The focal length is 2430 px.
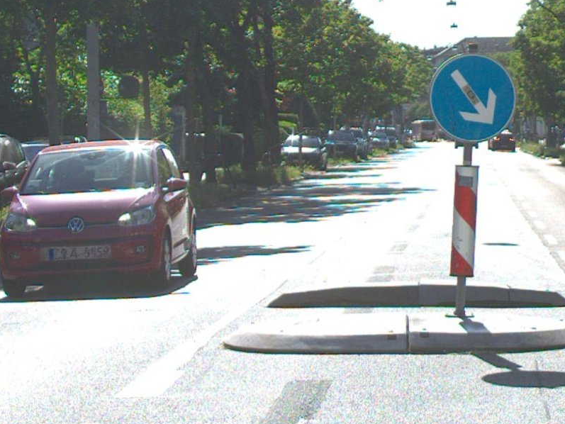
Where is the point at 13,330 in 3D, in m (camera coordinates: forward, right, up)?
(18.63, -2.05, -0.89)

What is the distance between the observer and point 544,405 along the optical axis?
1274cm

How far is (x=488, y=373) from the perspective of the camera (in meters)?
14.4

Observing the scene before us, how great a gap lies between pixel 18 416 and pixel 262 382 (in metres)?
1.82

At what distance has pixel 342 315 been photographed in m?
19.2

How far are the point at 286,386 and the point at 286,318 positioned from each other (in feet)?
16.2

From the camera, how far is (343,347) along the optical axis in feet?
51.6

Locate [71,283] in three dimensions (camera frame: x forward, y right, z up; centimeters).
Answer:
(2407, -208, -70)

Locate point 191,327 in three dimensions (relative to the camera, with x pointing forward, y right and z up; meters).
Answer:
(18.52, -0.69, -0.87)

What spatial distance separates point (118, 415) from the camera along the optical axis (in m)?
12.7

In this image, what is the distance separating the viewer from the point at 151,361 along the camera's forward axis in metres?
15.7

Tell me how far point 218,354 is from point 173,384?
2.20 m

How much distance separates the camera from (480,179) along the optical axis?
54.0 feet

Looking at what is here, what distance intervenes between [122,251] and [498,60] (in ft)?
26.0

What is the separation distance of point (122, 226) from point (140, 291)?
643mm

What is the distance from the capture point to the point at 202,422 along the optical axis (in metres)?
12.3

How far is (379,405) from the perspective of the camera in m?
13.0
